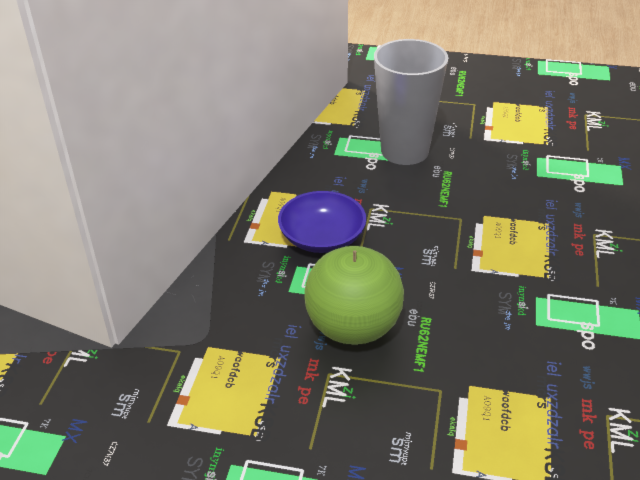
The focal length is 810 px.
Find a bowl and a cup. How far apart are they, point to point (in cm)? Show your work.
Bowl: pixel (321, 221), depth ≈ 79.2 cm
Cup: pixel (408, 97), depth ≈ 80.4 cm
Difference across the image ≈ 15.0 cm
Depth difference = 80.4 − 79.2 = 1.2 cm
Straight-line distance = √(difference across the image² + depth difference²) = √(15.0² + 1.2²) = 15.0 cm
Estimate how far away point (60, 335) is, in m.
0.689
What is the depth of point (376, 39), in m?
2.646
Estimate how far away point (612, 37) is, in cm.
263.1
